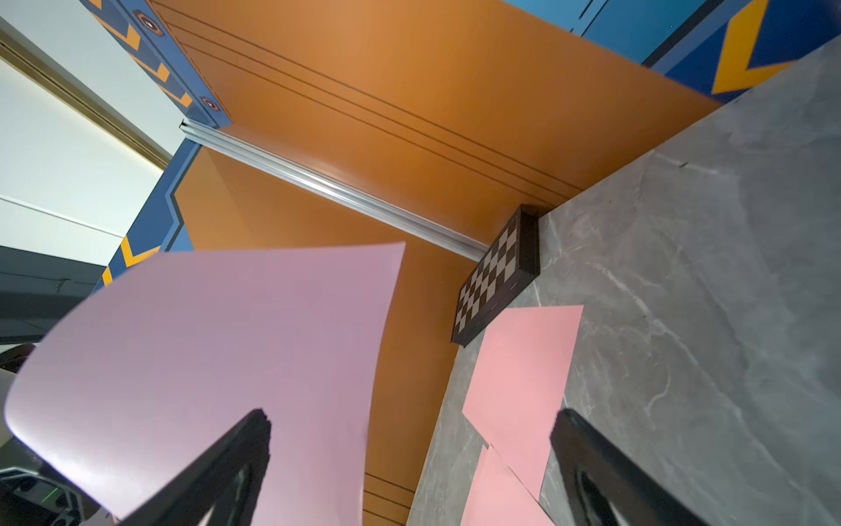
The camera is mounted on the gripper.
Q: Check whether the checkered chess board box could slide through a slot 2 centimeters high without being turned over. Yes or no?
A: no
